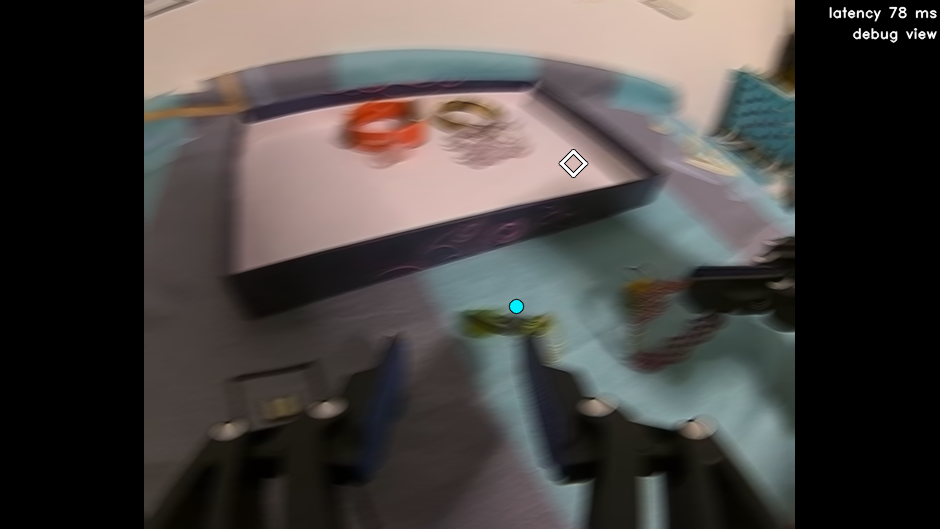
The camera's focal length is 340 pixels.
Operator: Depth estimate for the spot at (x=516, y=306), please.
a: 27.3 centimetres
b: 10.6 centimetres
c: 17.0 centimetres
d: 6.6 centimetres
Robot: c
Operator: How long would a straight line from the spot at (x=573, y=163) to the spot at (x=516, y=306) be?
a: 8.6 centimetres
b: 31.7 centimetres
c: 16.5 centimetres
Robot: c
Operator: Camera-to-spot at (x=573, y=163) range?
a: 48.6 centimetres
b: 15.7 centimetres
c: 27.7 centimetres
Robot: c
